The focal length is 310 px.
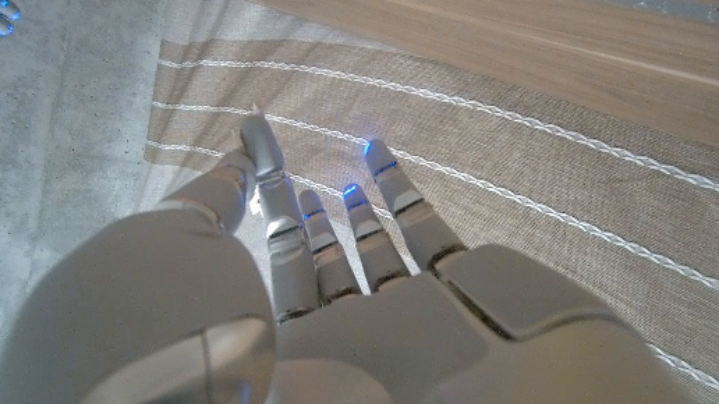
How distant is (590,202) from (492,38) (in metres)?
0.257

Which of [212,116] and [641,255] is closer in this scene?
[641,255]

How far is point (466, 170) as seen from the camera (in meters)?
0.532

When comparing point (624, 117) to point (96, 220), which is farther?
point (96, 220)

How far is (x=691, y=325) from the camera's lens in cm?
42.7

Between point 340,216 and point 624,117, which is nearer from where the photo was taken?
point 624,117

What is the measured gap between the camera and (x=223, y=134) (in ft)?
2.474

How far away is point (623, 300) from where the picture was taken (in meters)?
0.451

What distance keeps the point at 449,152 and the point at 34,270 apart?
112.0 cm

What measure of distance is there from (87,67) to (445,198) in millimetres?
920

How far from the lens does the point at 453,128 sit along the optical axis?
0.544 m

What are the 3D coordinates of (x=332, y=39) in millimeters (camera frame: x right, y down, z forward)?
(-57, -297, 638)

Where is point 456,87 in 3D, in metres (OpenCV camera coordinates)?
(0.159, -0.175, 0.545)

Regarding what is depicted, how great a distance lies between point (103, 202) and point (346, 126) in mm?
804

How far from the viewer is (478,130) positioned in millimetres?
529

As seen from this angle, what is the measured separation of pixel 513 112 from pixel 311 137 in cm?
36.8

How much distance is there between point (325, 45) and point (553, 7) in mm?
437

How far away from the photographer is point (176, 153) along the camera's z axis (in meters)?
0.834

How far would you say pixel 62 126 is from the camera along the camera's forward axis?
755 mm

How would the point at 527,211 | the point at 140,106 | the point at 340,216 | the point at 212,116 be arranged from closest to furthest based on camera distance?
1. the point at 527,211
2. the point at 340,216
3. the point at 212,116
4. the point at 140,106

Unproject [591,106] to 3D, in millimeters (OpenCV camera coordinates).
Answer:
(323, -122, 473)

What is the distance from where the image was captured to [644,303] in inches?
17.46

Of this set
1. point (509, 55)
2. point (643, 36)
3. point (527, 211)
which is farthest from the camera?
point (527, 211)
